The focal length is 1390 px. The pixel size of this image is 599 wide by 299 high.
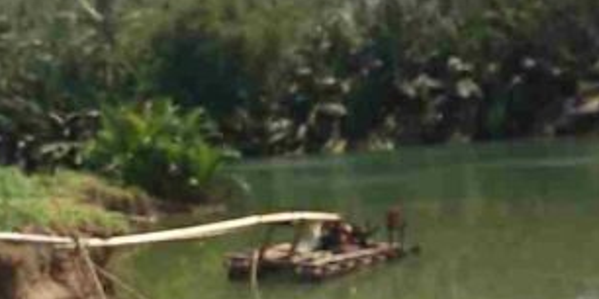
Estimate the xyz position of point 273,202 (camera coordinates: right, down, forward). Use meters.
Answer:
(-0.67, 1.35, 35.51)

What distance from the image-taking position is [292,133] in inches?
2464

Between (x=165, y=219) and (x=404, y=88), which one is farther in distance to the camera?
(x=404, y=88)

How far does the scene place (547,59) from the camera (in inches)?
2319

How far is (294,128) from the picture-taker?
2478 inches

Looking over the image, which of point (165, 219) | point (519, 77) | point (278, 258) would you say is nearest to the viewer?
point (278, 258)

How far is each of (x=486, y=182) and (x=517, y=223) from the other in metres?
10.6

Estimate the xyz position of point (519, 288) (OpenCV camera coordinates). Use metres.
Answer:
(2.89, 1.83, 18.32)

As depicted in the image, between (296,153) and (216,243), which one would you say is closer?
(216,243)

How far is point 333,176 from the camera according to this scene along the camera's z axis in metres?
44.1

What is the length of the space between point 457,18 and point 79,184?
1402 inches

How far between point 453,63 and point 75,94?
15984mm

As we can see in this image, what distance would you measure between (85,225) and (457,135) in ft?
142

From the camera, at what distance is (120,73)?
59.6m

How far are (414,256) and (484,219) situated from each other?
5.20m

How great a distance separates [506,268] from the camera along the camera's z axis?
795 inches

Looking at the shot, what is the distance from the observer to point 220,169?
35075mm

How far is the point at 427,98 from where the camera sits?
61.1 m

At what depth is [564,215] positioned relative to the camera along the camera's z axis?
2630cm

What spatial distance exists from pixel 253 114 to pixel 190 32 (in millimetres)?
4646

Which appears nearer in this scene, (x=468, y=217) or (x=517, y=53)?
(x=468, y=217)

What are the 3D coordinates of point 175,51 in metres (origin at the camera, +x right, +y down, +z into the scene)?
(-5.45, -4.29, 61.22)

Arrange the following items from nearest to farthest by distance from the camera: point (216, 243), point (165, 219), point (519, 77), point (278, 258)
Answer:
point (278, 258)
point (216, 243)
point (165, 219)
point (519, 77)
